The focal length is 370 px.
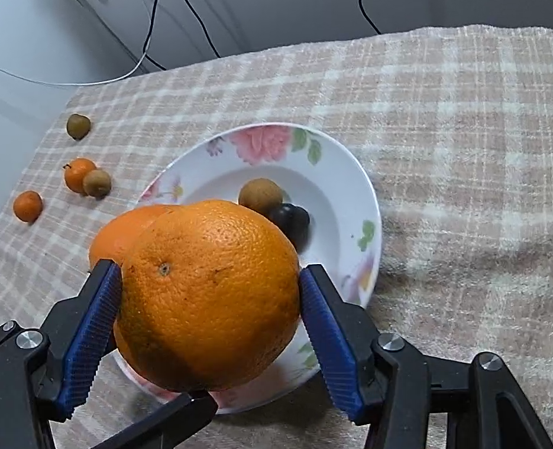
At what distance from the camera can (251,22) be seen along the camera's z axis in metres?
0.467

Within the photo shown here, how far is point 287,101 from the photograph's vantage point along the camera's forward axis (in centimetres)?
27.9

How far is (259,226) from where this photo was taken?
0.389 ft

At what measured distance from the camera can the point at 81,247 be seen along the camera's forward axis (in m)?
0.305

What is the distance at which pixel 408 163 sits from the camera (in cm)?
21.0

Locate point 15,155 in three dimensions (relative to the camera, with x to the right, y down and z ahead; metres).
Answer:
(-0.401, -0.099, 0.450)

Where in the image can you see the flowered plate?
(366, 206)

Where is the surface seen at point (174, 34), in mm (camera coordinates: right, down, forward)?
(-162, -316, 530)

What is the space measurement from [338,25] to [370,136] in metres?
0.282

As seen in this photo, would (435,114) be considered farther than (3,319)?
No

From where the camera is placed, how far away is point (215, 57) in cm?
55.6

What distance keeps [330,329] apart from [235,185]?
0.166 m

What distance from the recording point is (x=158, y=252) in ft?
0.361

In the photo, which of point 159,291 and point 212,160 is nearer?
point 159,291

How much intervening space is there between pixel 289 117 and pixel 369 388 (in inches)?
9.02

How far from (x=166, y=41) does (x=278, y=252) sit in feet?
1.875

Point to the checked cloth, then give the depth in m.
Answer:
[500,159], 0.183 m

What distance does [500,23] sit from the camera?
0.329 metres
